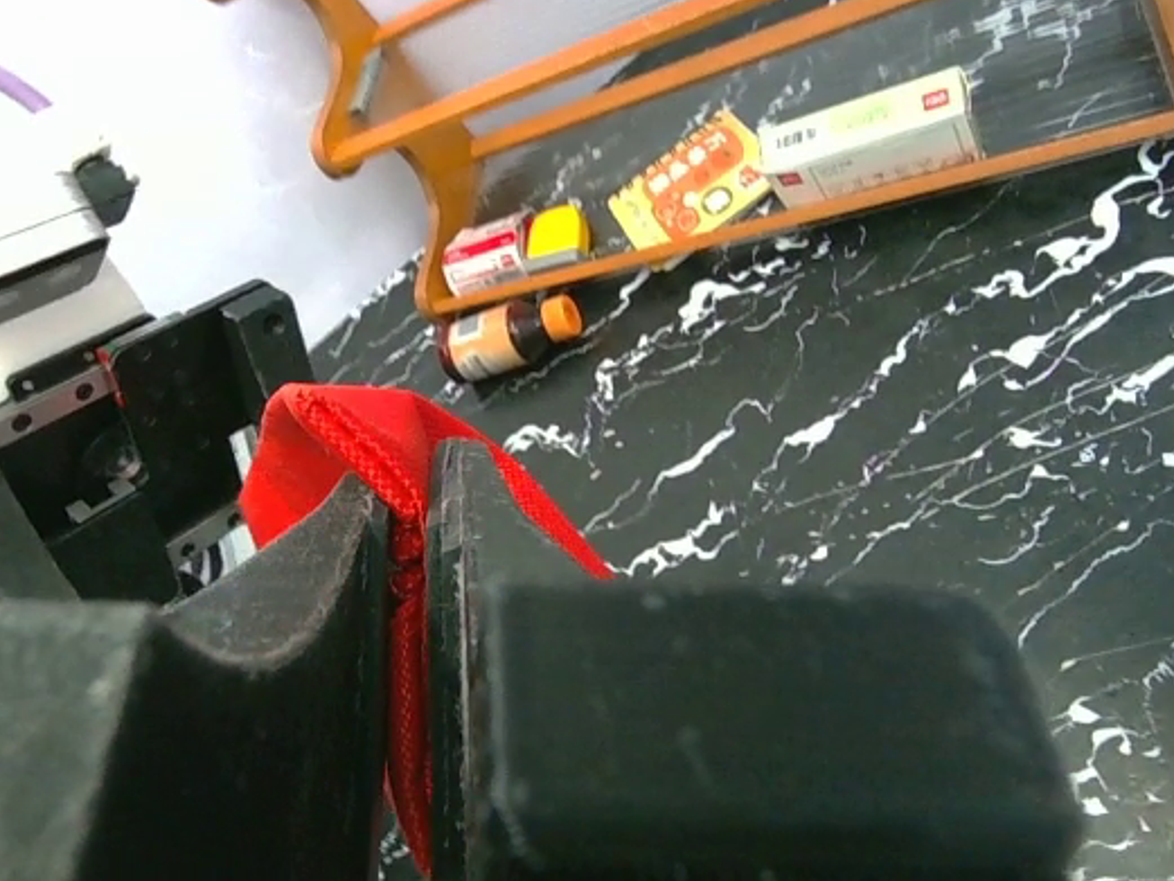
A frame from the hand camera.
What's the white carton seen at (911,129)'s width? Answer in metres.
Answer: approx. 0.050 metres
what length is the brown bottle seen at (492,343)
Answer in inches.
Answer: approx. 4.1 inches
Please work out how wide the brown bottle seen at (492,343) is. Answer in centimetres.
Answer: approx. 4.3 centimetres
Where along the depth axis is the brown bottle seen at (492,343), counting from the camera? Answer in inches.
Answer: approx. 24.0 inches
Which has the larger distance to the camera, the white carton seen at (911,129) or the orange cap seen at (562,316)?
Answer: the orange cap
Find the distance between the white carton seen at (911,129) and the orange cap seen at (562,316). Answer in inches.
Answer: approx. 9.2 inches
